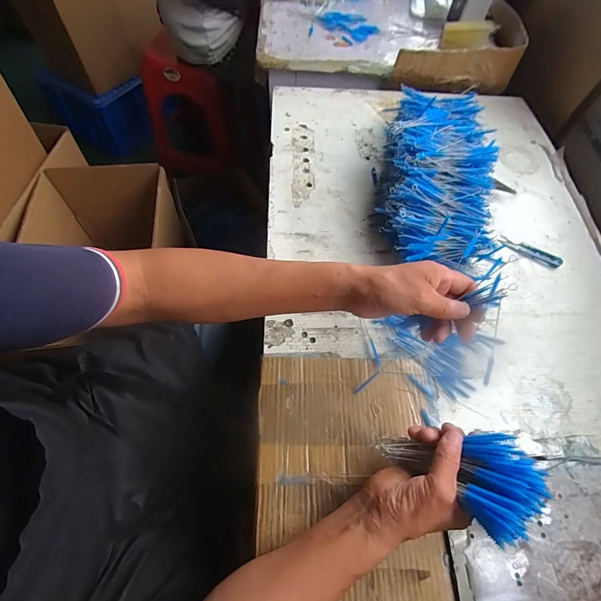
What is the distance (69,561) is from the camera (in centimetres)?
26.6

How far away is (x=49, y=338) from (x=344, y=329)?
35.2 cm

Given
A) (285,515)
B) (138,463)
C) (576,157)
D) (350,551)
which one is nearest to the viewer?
(350,551)

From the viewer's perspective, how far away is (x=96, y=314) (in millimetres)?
308

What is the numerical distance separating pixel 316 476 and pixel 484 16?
1.13 metres

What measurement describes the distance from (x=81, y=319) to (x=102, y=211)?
88.0cm

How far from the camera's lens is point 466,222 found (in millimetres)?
519

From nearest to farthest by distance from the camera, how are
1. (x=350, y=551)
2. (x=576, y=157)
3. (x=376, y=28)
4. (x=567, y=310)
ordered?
(x=350, y=551), (x=567, y=310), (x=576, y=157), (x=376, y=28)

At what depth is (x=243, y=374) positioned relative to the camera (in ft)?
1.96

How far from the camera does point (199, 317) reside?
38.6 centimetres

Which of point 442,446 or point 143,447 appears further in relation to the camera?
point 143,447

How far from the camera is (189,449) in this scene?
530mm

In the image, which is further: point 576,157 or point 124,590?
point 576,157

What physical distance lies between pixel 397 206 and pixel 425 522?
42.1cm

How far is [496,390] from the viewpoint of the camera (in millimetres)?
465

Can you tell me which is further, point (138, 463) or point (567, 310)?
point (567, 310)

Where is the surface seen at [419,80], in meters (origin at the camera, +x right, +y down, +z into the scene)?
(0.292, -0.538, 0.867)

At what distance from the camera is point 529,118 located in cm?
82.2

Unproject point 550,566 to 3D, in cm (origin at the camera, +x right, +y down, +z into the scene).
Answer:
(27.2, 29.0, 35.7)

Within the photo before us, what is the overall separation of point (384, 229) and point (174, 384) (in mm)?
424

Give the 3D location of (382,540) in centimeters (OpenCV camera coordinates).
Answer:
(7.7, 22.5, 31.0)

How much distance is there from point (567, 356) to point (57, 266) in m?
0.65

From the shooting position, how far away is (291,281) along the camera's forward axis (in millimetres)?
368
